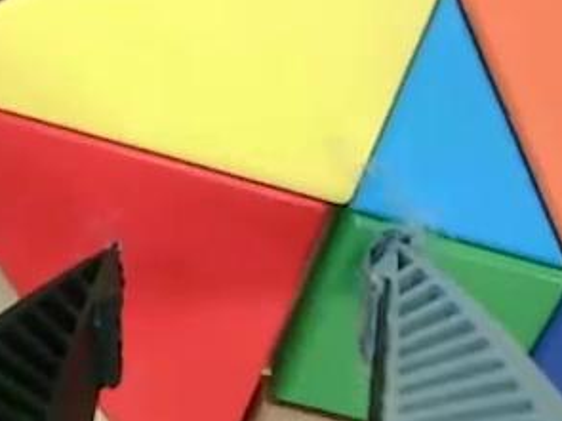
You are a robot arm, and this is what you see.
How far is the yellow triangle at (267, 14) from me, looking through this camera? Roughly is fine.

11 cm

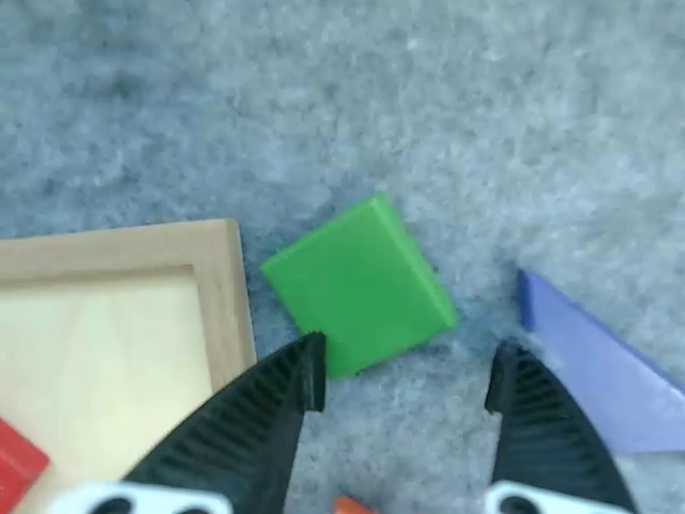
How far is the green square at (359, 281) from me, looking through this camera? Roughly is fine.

11 cm

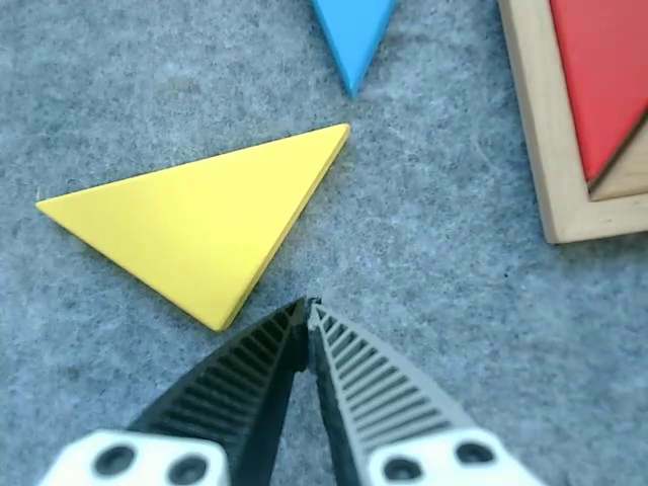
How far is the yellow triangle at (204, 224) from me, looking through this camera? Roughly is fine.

12 cm

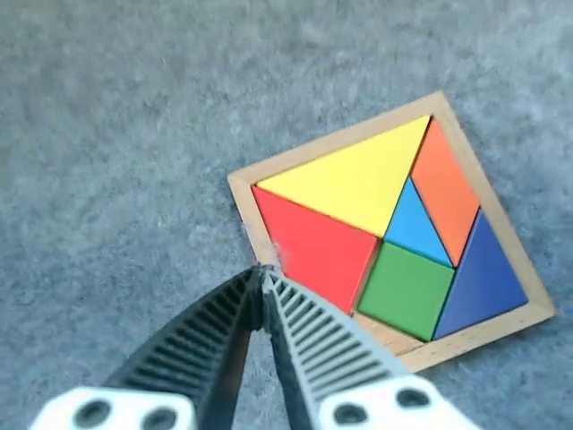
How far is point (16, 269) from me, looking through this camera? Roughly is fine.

21 cm

